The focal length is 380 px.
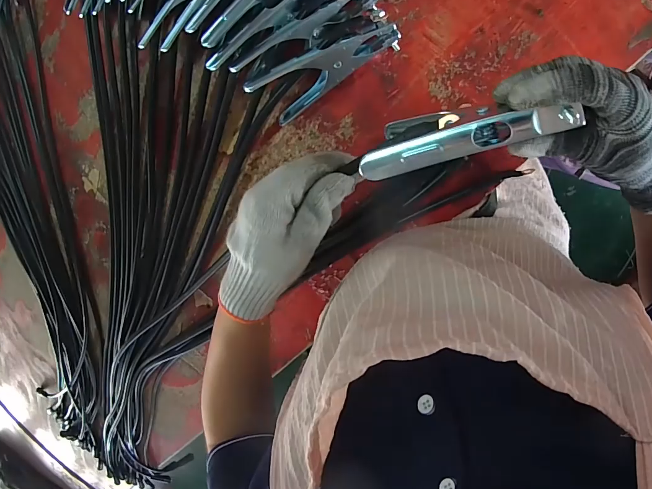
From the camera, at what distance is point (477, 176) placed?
33.8 centimetres

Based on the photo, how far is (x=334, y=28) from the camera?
0.28 meters

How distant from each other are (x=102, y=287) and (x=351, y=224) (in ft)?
1.35

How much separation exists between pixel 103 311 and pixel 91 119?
30.2cm

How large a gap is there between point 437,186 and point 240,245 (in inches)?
7.63

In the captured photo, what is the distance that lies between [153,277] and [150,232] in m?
0.07

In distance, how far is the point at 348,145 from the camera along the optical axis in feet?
1.16

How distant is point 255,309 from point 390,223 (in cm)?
16.6

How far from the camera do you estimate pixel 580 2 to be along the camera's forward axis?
239 millimetres

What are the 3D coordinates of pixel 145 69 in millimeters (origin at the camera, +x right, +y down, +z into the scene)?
(-211, -187, 358)

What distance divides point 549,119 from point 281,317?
0.37m

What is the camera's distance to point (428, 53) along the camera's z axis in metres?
0.30

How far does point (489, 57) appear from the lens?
0.29 metres

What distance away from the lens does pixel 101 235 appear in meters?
0.48

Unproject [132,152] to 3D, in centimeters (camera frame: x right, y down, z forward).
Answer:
(-23.1, -10.3, 39.8)

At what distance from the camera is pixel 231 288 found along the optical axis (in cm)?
29.4

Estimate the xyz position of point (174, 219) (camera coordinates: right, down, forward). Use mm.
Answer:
(-183, -29, 429)

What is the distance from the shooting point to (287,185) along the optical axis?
264mm
